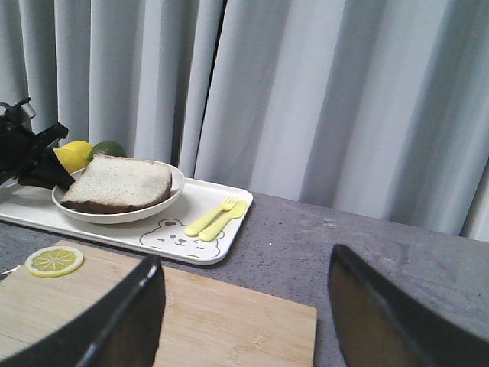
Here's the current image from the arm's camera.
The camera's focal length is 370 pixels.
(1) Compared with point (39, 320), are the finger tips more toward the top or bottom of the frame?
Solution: top
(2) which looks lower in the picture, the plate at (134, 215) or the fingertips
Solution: the fingertips
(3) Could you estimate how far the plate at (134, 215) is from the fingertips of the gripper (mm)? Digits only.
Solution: 449
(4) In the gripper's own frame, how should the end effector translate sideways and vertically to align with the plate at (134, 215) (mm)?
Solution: 155 to the left, then 171 down
